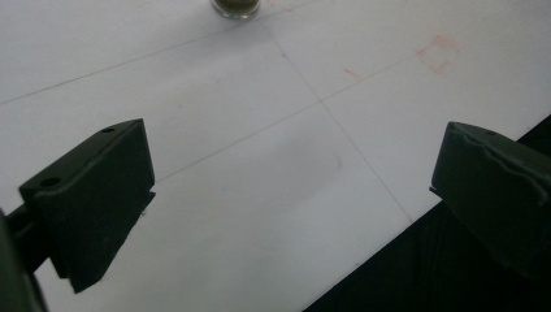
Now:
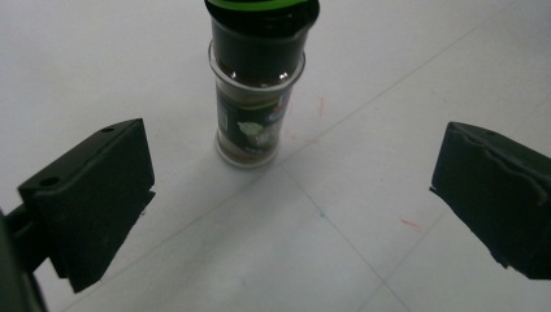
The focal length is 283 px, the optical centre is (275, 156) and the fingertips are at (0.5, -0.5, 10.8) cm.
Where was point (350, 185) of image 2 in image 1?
[310, 41]
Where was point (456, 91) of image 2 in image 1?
out of view
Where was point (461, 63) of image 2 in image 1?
out of view
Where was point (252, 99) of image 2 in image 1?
out of view
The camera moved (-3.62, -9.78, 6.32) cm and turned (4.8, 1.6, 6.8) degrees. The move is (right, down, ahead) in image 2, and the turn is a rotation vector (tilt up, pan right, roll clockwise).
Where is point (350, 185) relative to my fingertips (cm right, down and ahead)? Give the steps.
In image 1: (310, 41)
Lens distortion: small
Without the rotation = (310, 41) rotated by (-4.8, -1.6, -6.8) degrees = (289, 65)
Parallax in y = 65 - 185 = -120 px
Pixels from centre = 65 - 156 = -91 px
Depth = (focal length × move down - pixels from centre × move ahead) / parallax = (283 × (-9.78) - (-91) × 6.32) / (-120) = (-2767.74 - (-575.12)) / (-120) = -2192.62 / (-120) = 18.3 cm
Right of the camera = (x - centre x) × depth / focal length = (350 - 275) × 18.3 / 283 = 4.8 cm
Down from the camera = (y - centre y) × depth / focal length = (185 - 156) × 18.3 / 283 = 1.9 cm
Offset = (right, down, depth) - fingertips = (4.8, 1.9, 18.3) - (0.5, -0.5, 10.8) = (4.3, 2.4, 7.5) cm
Between the fingers? no
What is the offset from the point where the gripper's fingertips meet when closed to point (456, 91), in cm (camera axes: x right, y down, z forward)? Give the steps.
In image 1: out of view, so can't triangulate
Depth ≈ 24.1 cm
Right of the camera ≈ 15.6 cm
Down from the camera ≈ -5.6 cm
Offset = (right, down, depth) - fingertips = (15.6, -5.6, 24.1) - (0.5, -0.5, 10.8) = (15.1, -5.1, 13.3) cm
Between the fingers? no
